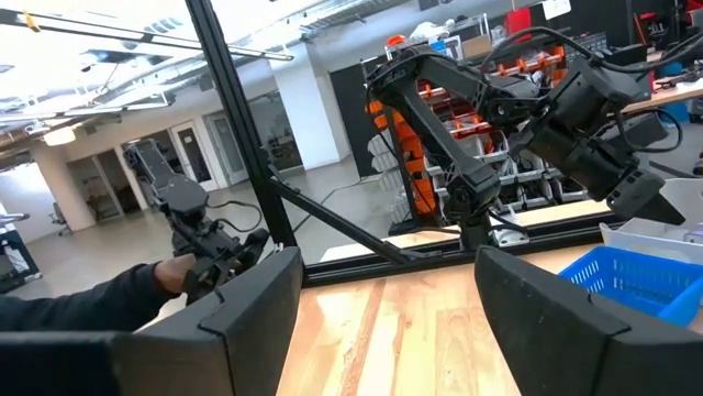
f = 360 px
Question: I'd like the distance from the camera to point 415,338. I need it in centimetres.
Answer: about 48 cm

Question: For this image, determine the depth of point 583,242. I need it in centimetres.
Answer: about 57 cm

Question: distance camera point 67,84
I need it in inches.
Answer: about 164 in

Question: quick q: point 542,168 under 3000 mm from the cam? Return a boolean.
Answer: true

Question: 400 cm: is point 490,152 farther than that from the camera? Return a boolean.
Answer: false

